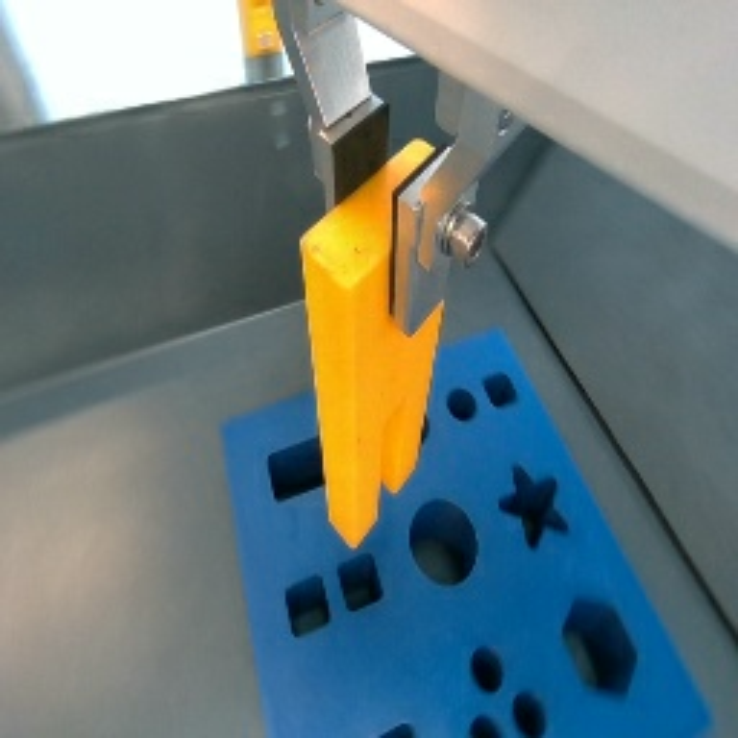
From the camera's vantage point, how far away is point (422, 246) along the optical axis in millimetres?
122

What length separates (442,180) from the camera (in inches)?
4.50

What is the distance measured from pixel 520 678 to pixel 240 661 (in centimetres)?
17.3

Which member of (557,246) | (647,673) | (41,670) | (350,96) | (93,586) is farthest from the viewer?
(557,246)

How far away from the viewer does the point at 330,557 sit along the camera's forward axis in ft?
0.91

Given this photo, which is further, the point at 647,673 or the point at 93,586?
the point at 93,586

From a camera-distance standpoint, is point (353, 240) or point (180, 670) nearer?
point (353, 240)

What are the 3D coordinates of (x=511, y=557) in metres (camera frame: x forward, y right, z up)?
(0.281, 0.095, -0.089)

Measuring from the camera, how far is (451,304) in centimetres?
45.4

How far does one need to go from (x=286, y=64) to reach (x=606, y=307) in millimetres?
326

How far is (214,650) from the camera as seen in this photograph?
0.965ft

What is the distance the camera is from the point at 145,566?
317mm

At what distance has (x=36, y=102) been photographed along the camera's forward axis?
0.33 m

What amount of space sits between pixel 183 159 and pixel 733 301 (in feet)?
1.41

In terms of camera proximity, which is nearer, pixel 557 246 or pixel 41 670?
pixel 41 670

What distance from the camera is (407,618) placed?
0.858 ft

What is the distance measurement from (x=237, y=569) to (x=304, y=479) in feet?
0.22

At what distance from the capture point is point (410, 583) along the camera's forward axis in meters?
0.27

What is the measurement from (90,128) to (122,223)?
0.06 meters

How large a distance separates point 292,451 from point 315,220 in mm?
177

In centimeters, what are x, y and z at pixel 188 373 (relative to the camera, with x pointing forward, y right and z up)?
(39.9, -15.3, -0.3)

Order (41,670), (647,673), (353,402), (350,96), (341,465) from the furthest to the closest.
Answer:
1. (41,670)
2. (647,673)
3. (341,465)
4. (353,402)
5. (350,96)

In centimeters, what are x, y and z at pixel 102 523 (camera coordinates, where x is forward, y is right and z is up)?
(33.0, -19.1, -8.6)
